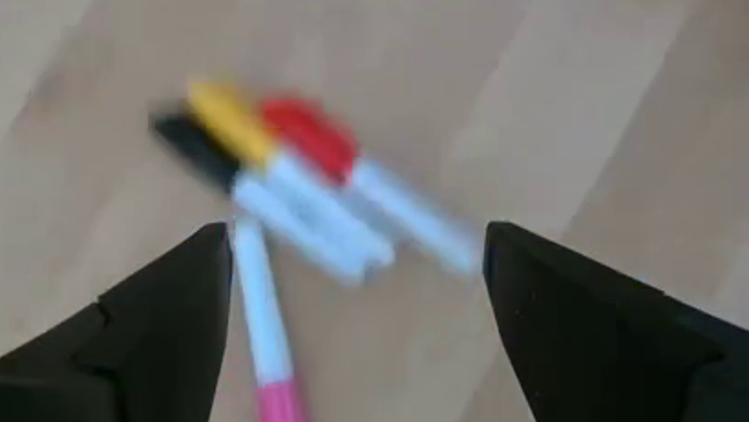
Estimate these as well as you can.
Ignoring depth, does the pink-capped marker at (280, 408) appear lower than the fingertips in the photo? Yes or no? Yes.
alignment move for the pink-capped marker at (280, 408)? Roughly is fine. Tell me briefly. Just 16 millimeters to the left and 91 millimeters down.
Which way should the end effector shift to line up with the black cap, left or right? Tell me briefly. That's left.
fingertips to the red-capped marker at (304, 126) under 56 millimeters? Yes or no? no
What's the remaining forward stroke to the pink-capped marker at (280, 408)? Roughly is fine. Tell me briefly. 54 millimeters forward.
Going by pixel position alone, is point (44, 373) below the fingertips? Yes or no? Yes.
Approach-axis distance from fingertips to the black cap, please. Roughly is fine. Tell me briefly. Still 96 millimeters.
